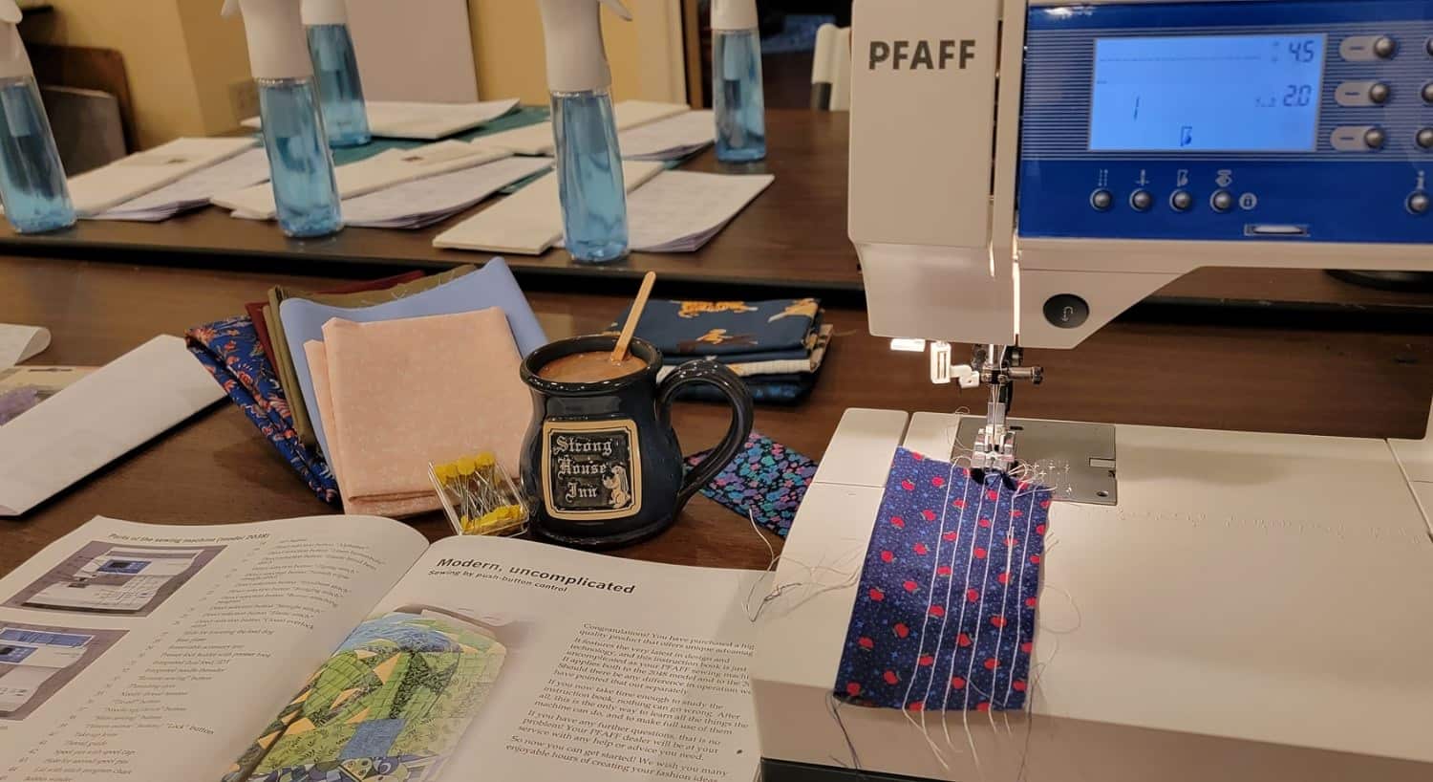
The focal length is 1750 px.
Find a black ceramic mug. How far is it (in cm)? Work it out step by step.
Location: (615, 446)
Opposite edges: (529, 504), (733, 372)
Size in pixels = sqrt((733 - 529)**2 + (504 - 372)**2) = 243 px
Physical size ~ 13.7 cm
Depth = focal length * physical size / size in pixels = 1750 * 13.7 / 243 = 98.7 cm
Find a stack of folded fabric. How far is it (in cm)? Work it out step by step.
Location: (381, 379)
Opposite edges: (224, 387), (545, 341)
Size in pixels = sqrt((545 - 224)**2 + (387 - 341)**2) = 324 px
Physical size ~ 20.1 cm
Depth = focal length * physical size / size in pixels = 1750 * 20.1 / 324 = 108.6 cm
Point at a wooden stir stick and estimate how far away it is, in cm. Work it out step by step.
Location: (633, 318)
Opposite edges: (615, 363), (652, 271)
Size in pixels = sqrt((652 - 615)**2 + (363 - 271)**2) = 99 px
Physical size ~ 5.8 cm
Depth = focal length * physical size / size in pixels = 1750 * 5.8 / 99 = 102.5 cm
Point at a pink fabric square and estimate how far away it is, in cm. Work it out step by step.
Location: (416, 402)
Opposite edges: (330, 443), (519, 356)
Size in pixels = sqrt((519 - 330)**2 + (443 - 356)**2) = 208 px
Physical size ~ 12.7 cm
Depth = focal length * physical size / size in pixels = 1750 * 12.7 / 208 = 106.9 cm
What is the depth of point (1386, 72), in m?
0.835
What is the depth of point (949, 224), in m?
0.890
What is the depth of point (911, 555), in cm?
87.3
